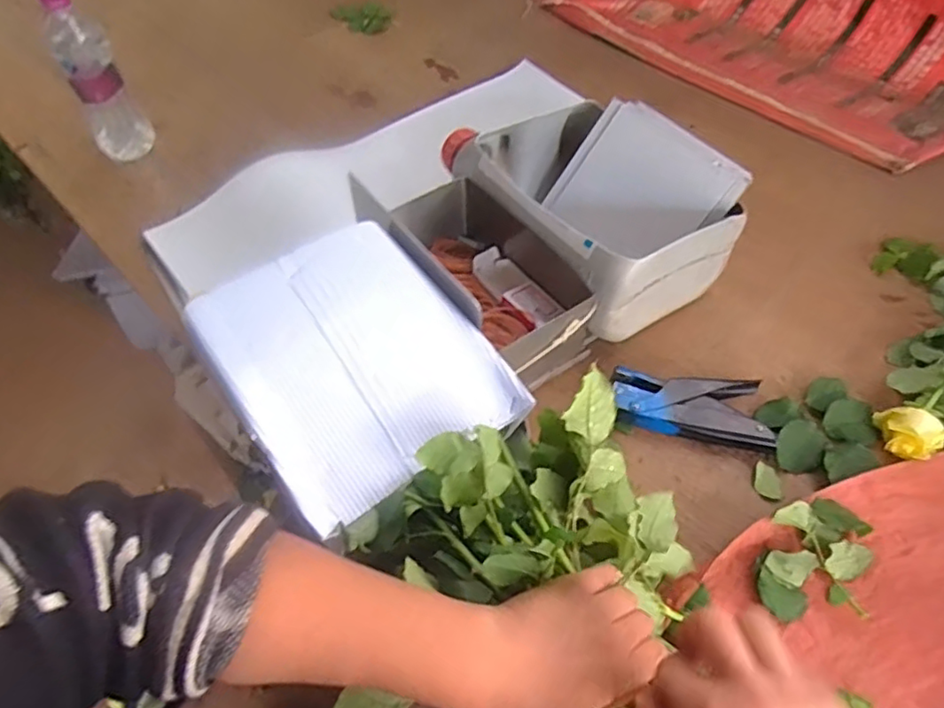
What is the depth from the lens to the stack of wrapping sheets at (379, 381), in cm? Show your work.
Edge pixels: (268, 262), (404, 483)
Actual size across the line of sight ≈ 18.9 cm
Apparent size = √((404 − 268)² + (483 − 262)²) = 259 px
Focal length ≈ 620 px
Distance from the camera = focal length × actual size / apparent size = 620 × 18.9 / 259 = 45.2 cm
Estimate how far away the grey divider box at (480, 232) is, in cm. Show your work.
Edge pixels: (351, 173), (555, 376)
Actual size across the line of sight ≈ 29.3 cm
Apparent size = √((555 − 351)² + (376 − 173)²) = 288 px
Distance from the camera = focal length × actual size / apparent size = 620 × 29.3 / 288 = 63.1 cm
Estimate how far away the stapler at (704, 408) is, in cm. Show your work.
Edge pixels: (619, 415), (773, 431)
Actual size across the line of sight ≈ 14.7 cm
Apparent size = √((773 − 619)² + (431 − 415)²) = 155 px
Distance from the camera = focal length × actual size / apparent size = 620 × 14.7 / 155 = 58.8 cm
